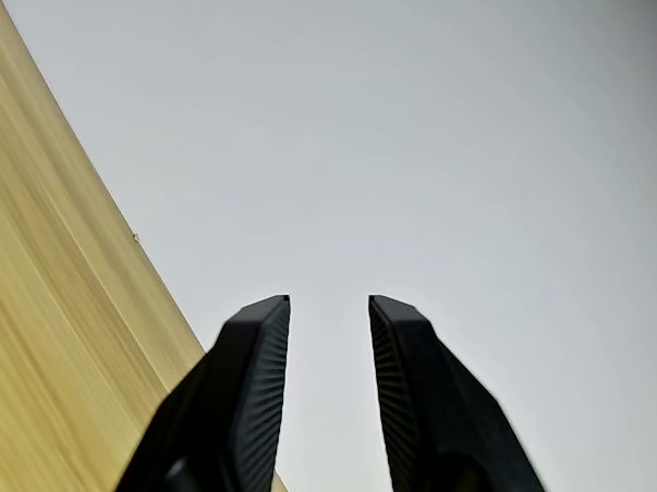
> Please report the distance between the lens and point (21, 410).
I'd estimate 28.7 cm.
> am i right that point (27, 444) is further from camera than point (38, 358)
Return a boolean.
false
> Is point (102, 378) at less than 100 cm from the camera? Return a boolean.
true
